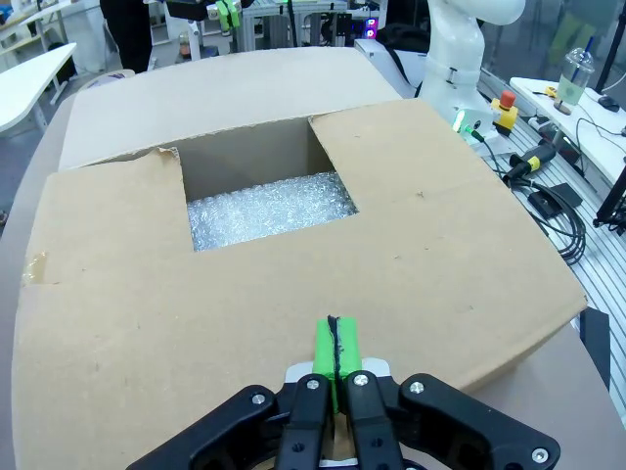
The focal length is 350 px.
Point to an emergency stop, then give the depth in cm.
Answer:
[505,107], 73.3 cm

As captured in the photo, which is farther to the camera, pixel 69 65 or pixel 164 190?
pixel 69 65

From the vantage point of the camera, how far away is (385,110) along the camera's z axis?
305 mm

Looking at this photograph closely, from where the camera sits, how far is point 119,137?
268mm

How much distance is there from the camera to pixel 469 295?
0.180m

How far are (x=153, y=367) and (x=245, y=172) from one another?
0.213 meters

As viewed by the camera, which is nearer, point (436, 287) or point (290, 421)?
point (290, 421)

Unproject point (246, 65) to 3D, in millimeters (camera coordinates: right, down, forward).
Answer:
(-68, -185, 342)

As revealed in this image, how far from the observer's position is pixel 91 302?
17.1 cm

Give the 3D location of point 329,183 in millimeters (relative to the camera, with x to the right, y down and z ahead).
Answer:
(14, -43, 274)

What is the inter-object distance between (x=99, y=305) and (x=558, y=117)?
3.385 ft

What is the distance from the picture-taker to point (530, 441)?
0.069 meters

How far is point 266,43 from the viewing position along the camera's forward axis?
7.452ft

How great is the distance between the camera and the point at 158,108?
0.294 m

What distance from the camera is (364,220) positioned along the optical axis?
8.45 inches

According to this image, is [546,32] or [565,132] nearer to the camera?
[565,132]

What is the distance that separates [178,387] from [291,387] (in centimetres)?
7.1

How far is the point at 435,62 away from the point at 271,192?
52.2cm
